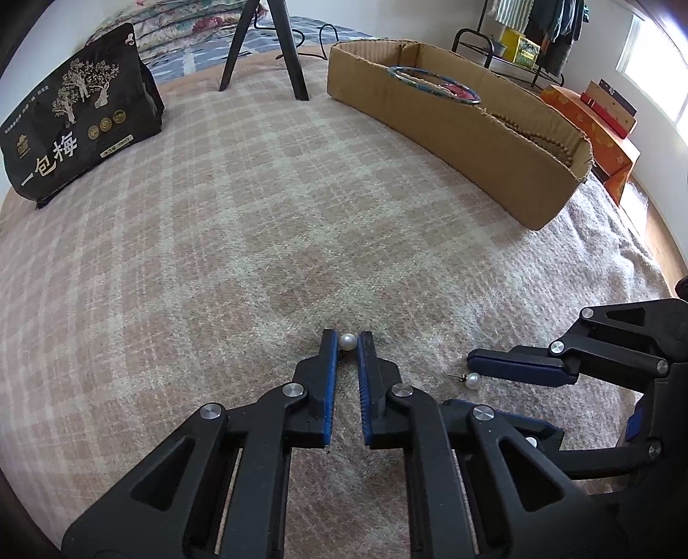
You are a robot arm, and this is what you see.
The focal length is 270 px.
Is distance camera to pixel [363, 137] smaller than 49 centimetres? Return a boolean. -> True
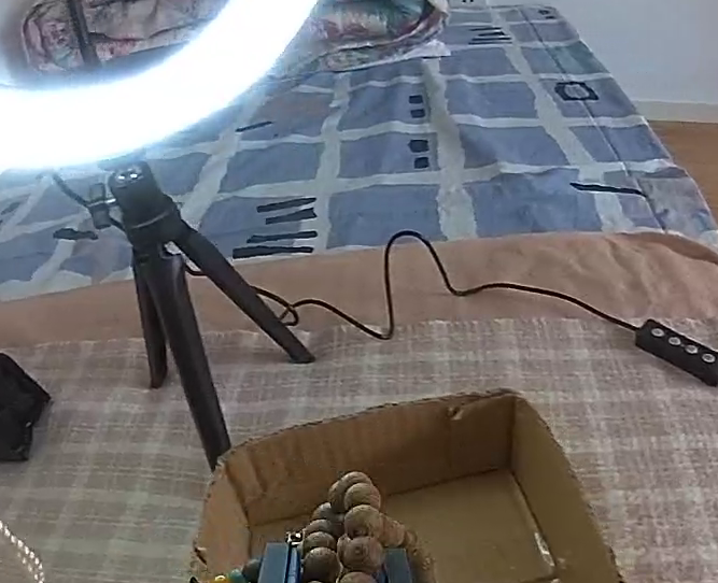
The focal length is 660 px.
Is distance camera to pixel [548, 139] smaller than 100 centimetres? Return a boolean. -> True
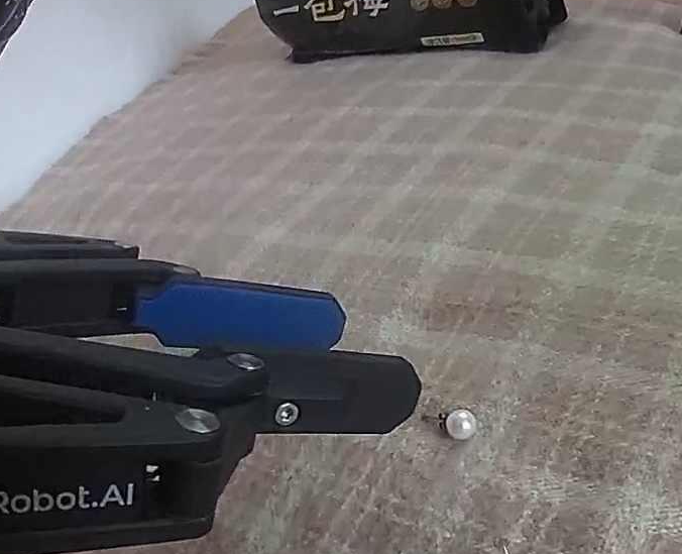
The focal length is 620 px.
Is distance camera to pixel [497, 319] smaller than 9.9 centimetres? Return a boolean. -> False
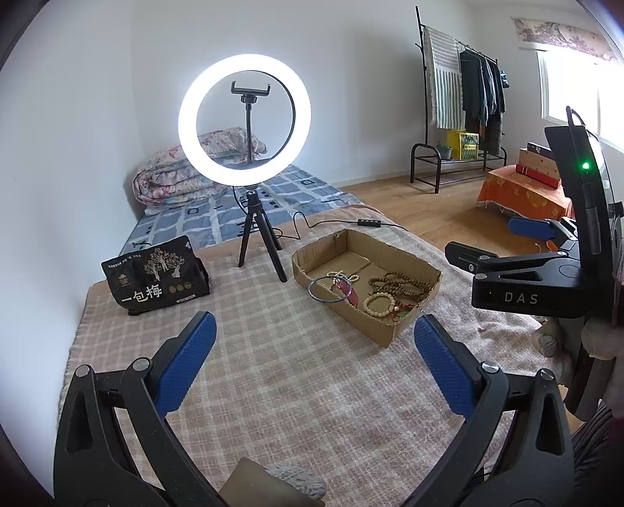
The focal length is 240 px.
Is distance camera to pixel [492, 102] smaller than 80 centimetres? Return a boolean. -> False
